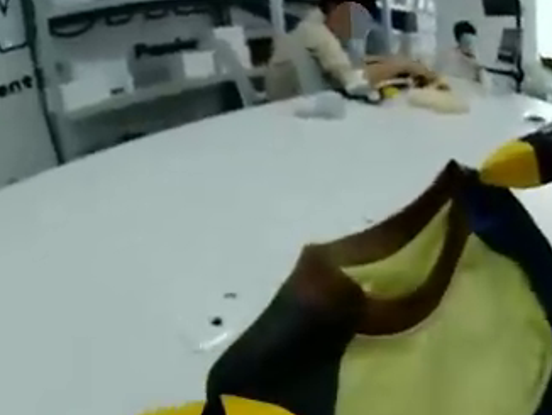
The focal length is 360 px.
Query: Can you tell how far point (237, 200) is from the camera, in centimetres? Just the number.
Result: 48.2
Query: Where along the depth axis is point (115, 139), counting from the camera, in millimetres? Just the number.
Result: 2208
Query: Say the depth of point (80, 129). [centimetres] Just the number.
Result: 200.7
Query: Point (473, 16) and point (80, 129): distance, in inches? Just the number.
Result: 202.8
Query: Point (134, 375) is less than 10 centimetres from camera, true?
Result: no
